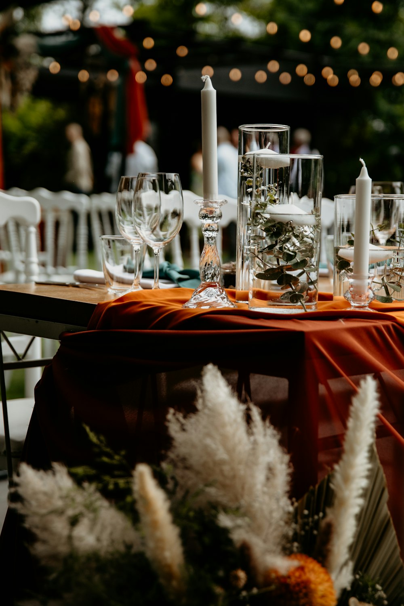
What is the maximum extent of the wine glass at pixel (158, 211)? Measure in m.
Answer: 0.195 m
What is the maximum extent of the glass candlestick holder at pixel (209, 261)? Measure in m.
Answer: 0.176 m
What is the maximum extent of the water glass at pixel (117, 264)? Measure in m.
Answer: 0.112 m
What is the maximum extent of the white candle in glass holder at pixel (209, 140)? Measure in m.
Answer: 0.200 m
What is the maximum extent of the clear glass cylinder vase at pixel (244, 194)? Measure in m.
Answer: 0.295 m
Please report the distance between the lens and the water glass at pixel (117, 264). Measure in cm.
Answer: 206.2 cm
